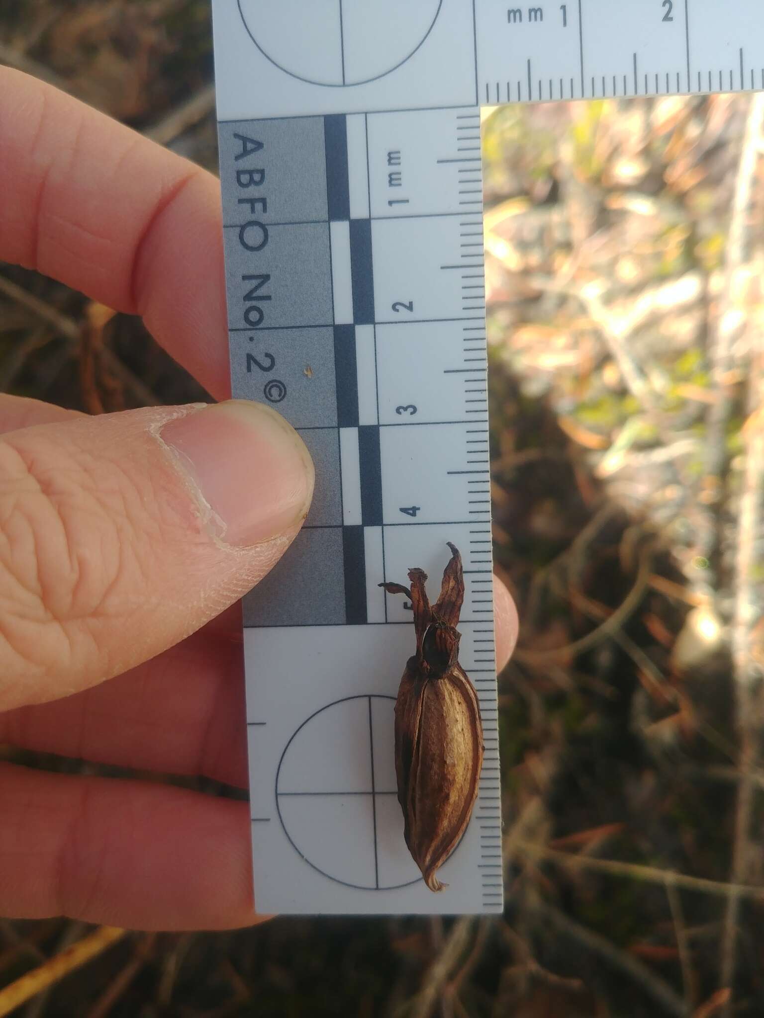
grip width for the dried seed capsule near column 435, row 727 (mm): 8
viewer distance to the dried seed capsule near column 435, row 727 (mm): 98
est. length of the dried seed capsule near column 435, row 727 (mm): 34
